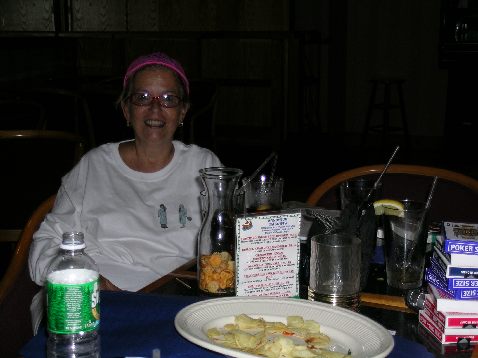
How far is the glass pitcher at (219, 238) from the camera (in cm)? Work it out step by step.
Edges: (220, 167), (218, 293)
Actual span ≈ 23.0 cm
Apparent span = sqrt((220 - 218)^2 + (293 - 167)^2) = 126 px
Focal length ≈ 840 px
Distance from the camera = focal length * actual span / apparent span = 840 * 23.0 / 126 = 153.3 cm
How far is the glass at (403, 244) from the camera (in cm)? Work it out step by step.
Edges: (408, 200), (398, 288)
Actual span ≈ 16.3 cm
Apparent span = sqrt((408 - 398)^2 + (288 - 200)^2) = 89 px
Distance from the camera = focal length * actual span / apparent span = 840 * 16.3 / 89 = 153.8 cm
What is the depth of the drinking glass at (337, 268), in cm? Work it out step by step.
Edges: (334, 234), (334, 305)
Actual span ≈ 12.2 cm
Apparent span = 305 - 234 = 71 px
Distance from the camera = focal length * actual span / apparent span = 840 * 12.2 / 71 = 144.3 cm
